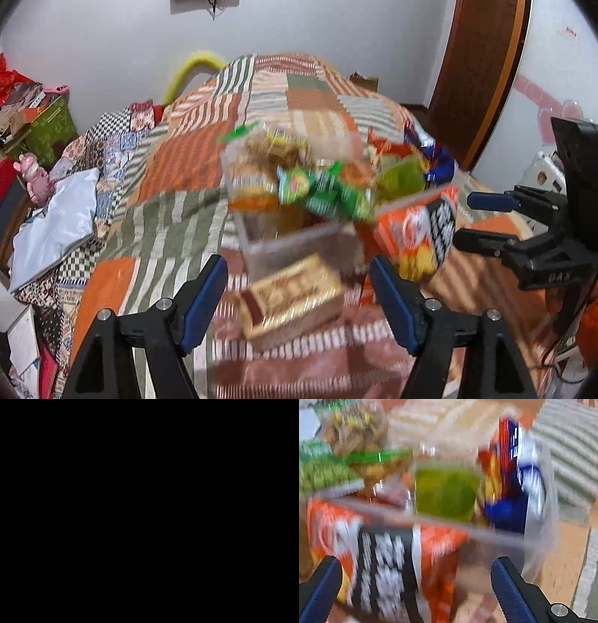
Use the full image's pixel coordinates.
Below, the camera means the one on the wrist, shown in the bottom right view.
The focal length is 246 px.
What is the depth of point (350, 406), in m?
0.24
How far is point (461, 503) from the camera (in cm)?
17.0
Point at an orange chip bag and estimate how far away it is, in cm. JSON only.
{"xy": [390, 570], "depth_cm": 13.3}
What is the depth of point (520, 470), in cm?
14.1
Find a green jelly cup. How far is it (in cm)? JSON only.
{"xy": [446, 490], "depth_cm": 17.0}
